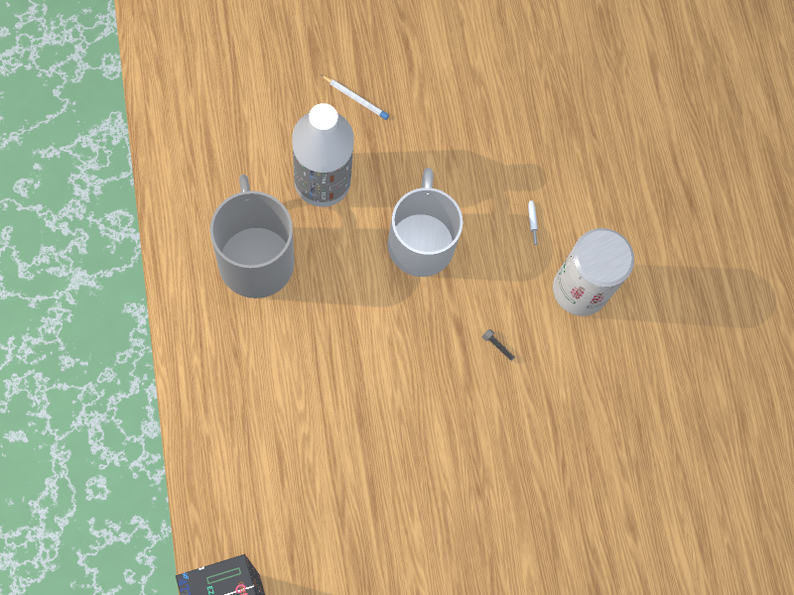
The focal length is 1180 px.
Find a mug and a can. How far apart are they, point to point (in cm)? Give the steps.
Mug: pixel (424, 229), depth ≈ 137.6 cm
Can: pixel (593, 272), depth ≈ 124.9 cm
Offset across the image ≈ 18.3 cm
Depth offset = 137.6 - 124.9 = 12.7 cm
Straight-line distance = sqrt(offset across the image^2 + depth offset^2) = sqrt(18.3^2 + 12.7^2) = 22.3 cm
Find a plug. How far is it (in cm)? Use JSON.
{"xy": [533, 220], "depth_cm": 138.4}
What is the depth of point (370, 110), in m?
1.42
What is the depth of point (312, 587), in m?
1.25
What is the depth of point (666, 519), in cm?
130.1
